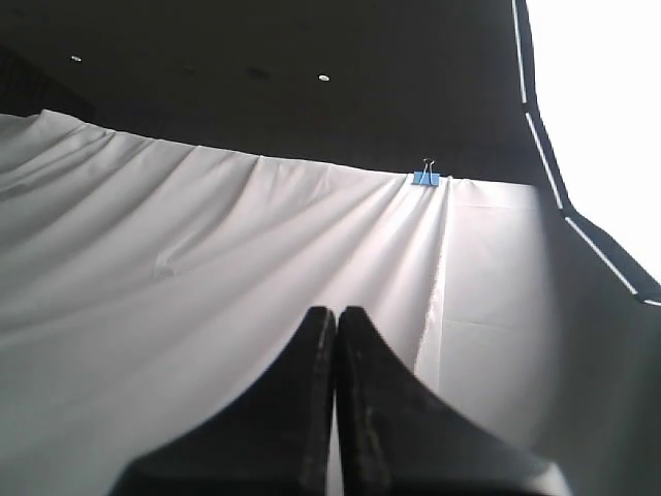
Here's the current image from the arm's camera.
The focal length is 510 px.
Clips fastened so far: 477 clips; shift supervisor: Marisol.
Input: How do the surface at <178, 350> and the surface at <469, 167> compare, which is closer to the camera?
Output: the surface at <178, 350>
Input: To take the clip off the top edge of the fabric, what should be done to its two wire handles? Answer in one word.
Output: Squeeze
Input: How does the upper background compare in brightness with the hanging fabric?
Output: Much darker than the fabric
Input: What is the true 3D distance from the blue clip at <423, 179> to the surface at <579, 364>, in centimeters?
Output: 41.5 centimeters
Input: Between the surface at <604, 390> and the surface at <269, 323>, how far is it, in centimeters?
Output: 56.7 centimeters
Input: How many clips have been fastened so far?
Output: 477 clips
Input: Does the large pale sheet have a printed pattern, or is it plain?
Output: The sheet is plain, with only folds and creases showing on it.
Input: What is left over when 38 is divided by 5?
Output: Dividing 38 by 5 leaves a remainder of 3.
